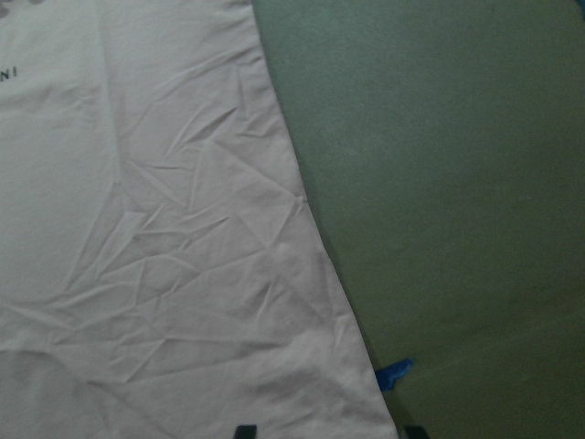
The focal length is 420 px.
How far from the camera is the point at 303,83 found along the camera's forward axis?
0.273 metres

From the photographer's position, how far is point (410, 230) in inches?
9.16

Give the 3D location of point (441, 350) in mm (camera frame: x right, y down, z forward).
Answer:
(74, 66, 212)

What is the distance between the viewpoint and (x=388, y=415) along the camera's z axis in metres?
0.205

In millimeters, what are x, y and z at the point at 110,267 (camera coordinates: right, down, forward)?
(-113, 30, 261)

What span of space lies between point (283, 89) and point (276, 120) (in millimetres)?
23

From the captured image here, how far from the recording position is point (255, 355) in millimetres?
228

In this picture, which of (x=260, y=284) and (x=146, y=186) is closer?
(x=260, y=284)

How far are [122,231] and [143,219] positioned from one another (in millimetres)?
15

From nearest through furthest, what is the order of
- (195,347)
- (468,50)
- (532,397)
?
(532,397)
(195,347)
(468,50)

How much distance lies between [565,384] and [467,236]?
0.082 metres

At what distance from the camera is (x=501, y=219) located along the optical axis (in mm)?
225

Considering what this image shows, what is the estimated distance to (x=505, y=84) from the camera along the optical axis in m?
0.247

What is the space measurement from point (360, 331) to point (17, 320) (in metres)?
0.211

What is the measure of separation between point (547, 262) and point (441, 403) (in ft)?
0.294

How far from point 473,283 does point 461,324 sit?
0.072 ft

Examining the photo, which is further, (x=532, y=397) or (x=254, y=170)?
(x=254, y=170)

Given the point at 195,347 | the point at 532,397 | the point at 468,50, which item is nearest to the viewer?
the point at 532,397

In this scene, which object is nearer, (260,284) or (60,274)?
(260,284)

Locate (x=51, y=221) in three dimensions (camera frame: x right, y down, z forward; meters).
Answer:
(-0.160, 0.002, 0.278)

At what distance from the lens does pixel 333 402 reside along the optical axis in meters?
0.213

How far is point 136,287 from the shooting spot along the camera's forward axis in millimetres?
254

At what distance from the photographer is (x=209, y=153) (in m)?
0.270
